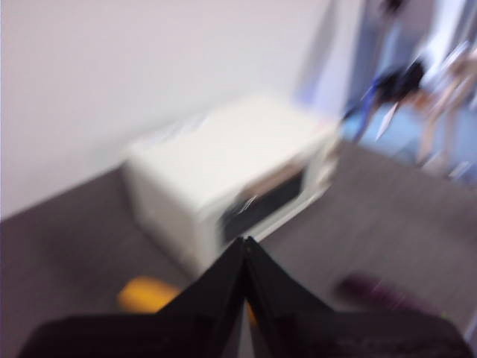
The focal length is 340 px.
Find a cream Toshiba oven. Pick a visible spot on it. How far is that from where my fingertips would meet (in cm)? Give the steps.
Where the fingertips would meet: pixel (246, 260), depth ≈ 12.3 cm
Cream Toshiba oven: pixel (229, 173), depth ≈ 52.0 cm
Forward = object depth - fingertip depth = 52.0 - 12.3 = 39.7 cm
Right of the fingertips ≈ -2.4 cm
Down from the fingertips ≈ -3.9 cm
Distance = √(forward² + right² + down²) = √(39.7² + (-2.4)² + (-3.9)²) = 40.0 cm
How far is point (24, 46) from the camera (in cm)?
59.1
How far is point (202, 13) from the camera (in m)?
0.81
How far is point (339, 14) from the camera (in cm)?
121.2
